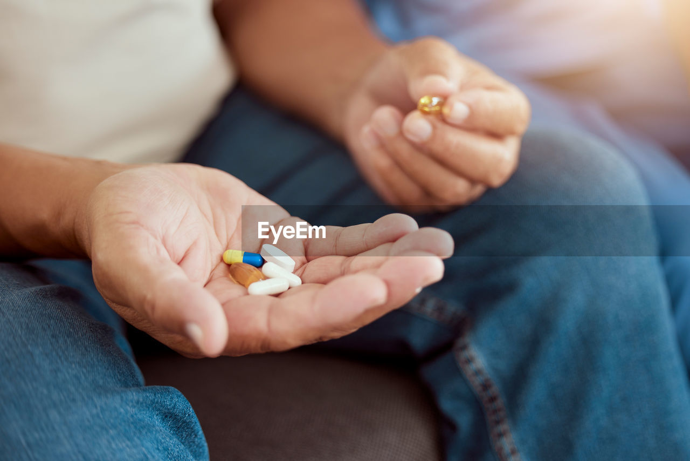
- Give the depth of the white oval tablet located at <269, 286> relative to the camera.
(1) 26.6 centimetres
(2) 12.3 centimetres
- 1
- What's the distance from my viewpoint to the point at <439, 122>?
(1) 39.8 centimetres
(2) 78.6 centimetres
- 1
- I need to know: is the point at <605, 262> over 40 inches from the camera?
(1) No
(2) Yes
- 1
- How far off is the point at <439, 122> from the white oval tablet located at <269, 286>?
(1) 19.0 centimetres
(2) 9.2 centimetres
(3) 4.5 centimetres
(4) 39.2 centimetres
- 1
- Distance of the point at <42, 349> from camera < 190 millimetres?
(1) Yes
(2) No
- 2
